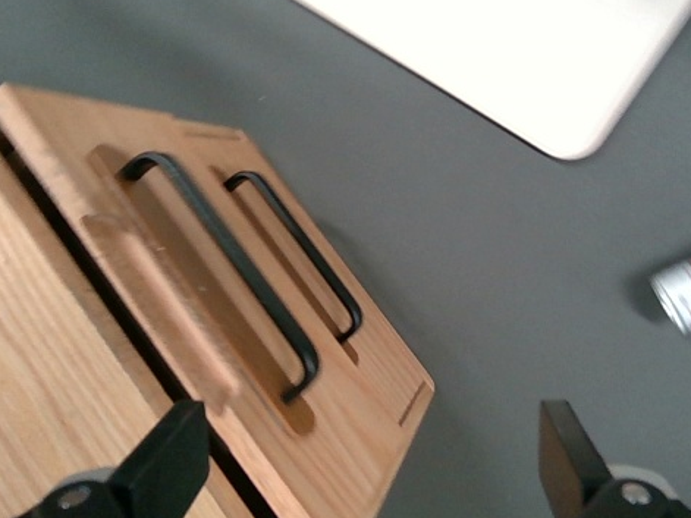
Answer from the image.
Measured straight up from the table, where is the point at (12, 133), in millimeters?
Its height is 315 mm.
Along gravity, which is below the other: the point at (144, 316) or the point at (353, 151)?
It's the point at (353, 151).
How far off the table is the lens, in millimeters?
It's 557 mm up.
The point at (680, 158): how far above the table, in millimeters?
It's 0 mm up.
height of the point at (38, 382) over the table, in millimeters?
Its height is 338 mm.
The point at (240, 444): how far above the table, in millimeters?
Its height is 318 mm.
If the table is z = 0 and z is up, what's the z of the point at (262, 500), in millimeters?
It's 314 mm up.
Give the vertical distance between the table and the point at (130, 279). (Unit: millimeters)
Its height is 315 mm.
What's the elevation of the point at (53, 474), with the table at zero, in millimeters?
It's 340 mm up.
